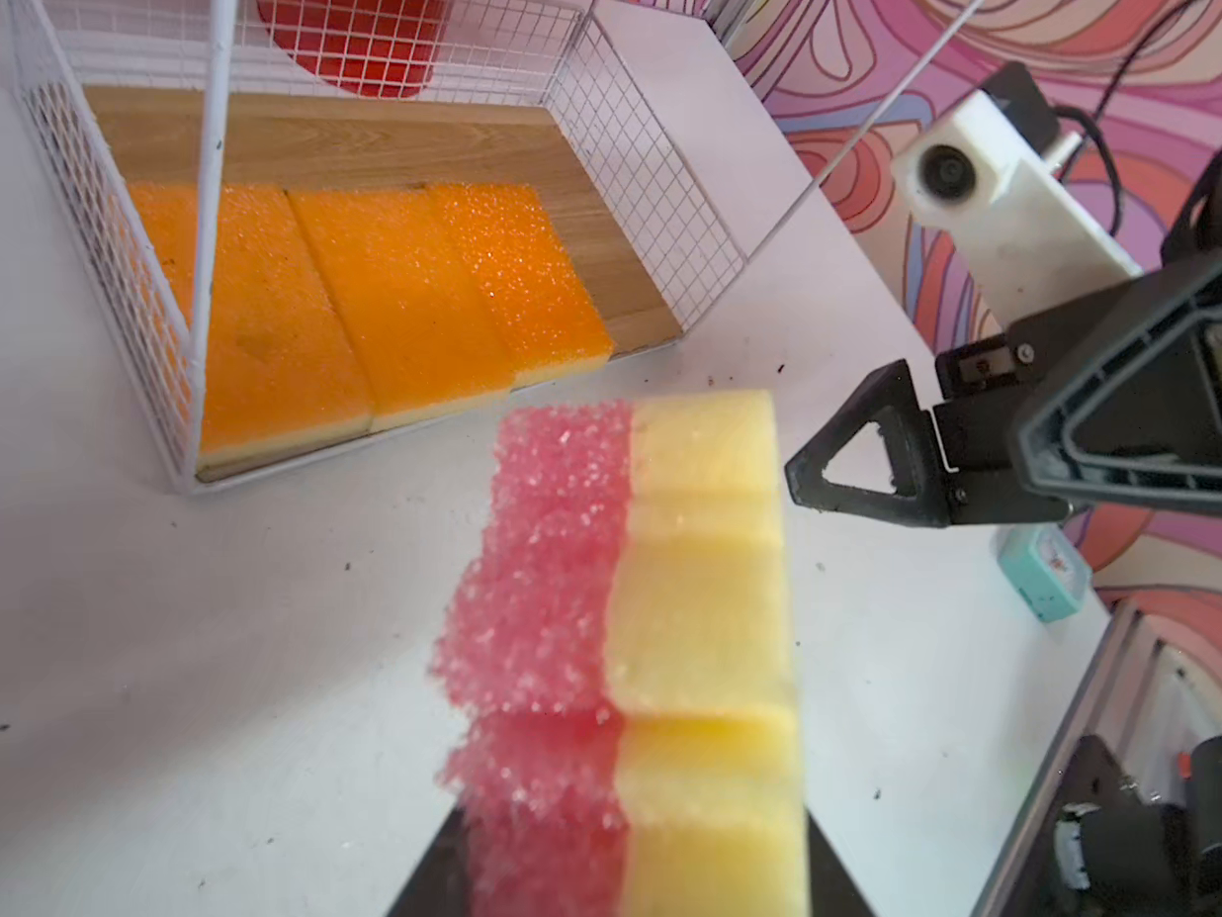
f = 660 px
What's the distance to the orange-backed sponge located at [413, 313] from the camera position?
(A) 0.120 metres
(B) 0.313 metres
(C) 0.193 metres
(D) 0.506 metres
(B)
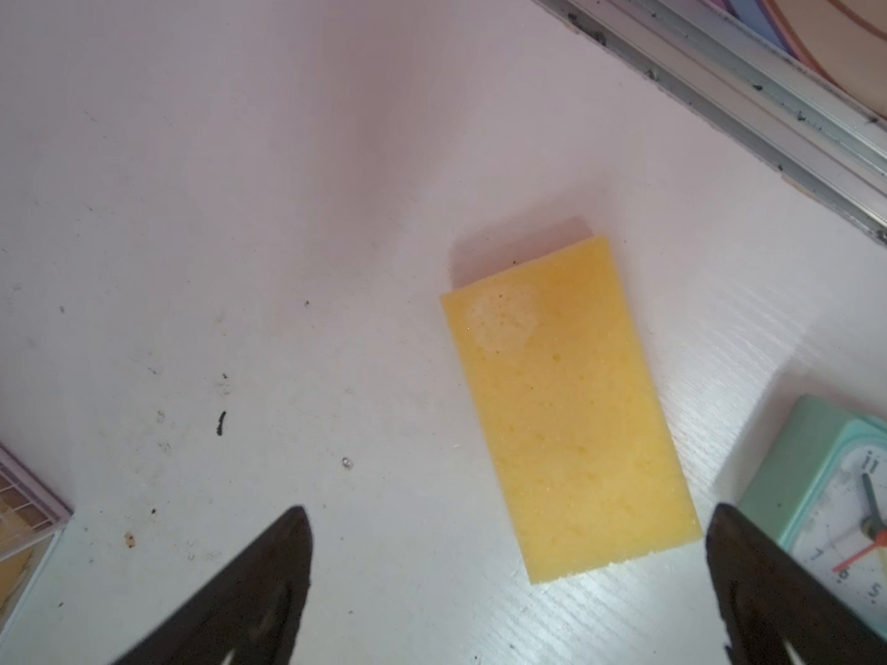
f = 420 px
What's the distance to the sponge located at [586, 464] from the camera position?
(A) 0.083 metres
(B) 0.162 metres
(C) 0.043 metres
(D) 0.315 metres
(B)
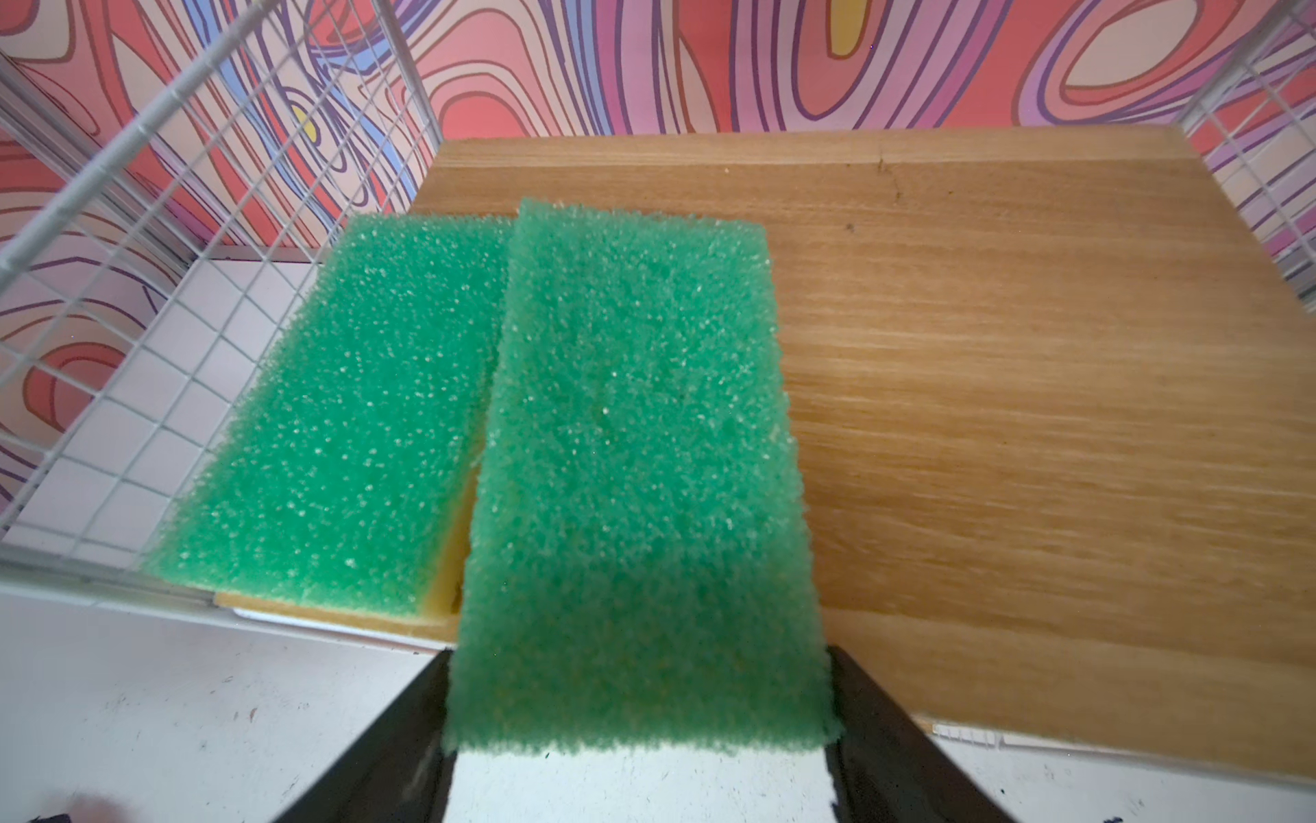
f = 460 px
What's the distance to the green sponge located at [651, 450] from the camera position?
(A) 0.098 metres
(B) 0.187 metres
(A)
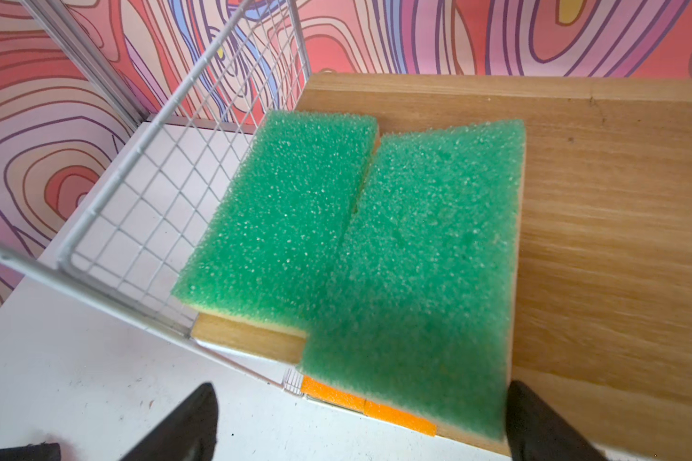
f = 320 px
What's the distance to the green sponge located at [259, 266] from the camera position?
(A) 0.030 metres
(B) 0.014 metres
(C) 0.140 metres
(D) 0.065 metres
(C)
